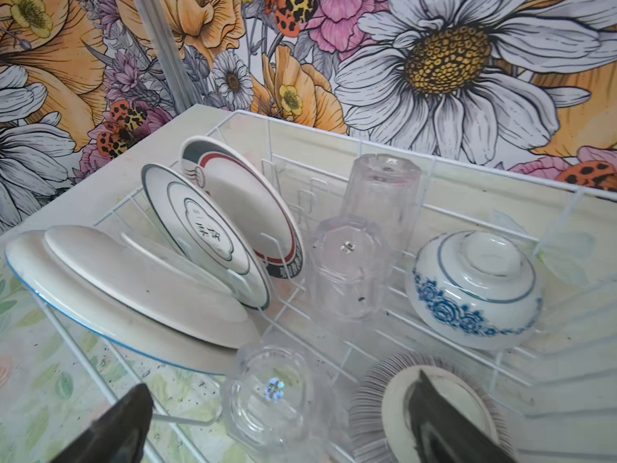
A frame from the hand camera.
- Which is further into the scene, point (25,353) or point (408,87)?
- point (408,87)
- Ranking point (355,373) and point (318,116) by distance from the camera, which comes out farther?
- point (318,116)
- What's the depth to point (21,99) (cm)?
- 47.6 cm
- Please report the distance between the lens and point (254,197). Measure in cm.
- 26.8 cm
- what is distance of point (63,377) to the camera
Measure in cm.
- 28.5 cm
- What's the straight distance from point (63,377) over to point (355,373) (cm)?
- 33.8 cm
